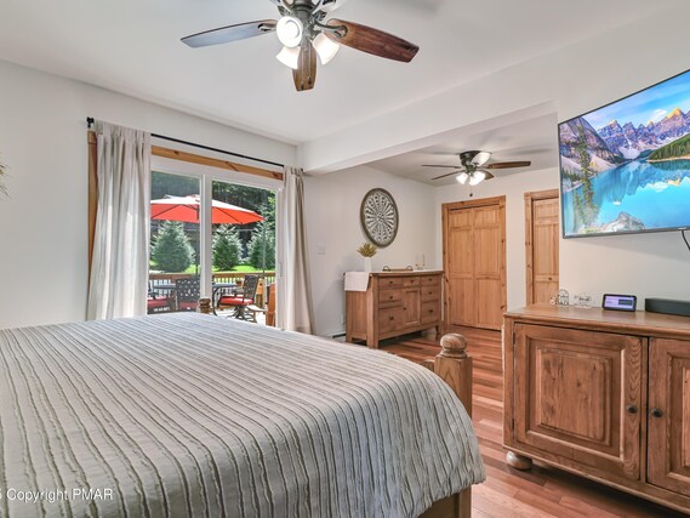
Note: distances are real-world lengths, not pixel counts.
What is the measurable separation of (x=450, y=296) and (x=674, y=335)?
432 centimetres

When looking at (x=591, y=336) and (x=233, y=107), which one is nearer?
(x=591, y=336)

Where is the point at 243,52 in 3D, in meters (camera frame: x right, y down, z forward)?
(-0.66, -1.34, 2.20)

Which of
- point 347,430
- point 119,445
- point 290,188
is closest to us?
point 119,445

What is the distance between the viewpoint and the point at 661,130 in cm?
155

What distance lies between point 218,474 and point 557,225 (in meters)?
5.00

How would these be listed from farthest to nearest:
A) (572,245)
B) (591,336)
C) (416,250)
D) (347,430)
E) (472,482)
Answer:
(416,250), (572,245), (591,336), (472,482), (347,430)

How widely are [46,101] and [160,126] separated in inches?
29.4

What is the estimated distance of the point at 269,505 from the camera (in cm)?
58

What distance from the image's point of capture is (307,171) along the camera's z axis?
3.97m

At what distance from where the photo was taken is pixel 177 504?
492 mm

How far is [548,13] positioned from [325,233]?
295 cm

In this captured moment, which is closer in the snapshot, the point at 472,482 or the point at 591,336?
the point at 472,482

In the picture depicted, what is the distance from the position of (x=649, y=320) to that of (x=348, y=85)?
238 centimetres

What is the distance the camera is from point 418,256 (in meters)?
5.47

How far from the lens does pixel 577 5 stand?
70.6 inches

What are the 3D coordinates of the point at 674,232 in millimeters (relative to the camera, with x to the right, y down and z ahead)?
(1696, -137, 1726)

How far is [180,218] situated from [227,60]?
150cm

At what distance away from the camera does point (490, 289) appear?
5104 mm

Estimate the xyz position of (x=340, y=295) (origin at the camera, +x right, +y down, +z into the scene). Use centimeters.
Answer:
(-6, 48, 446)

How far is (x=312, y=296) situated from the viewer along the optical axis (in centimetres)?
408

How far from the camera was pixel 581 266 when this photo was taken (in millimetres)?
2045

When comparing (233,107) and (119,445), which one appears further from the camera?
(233,107)
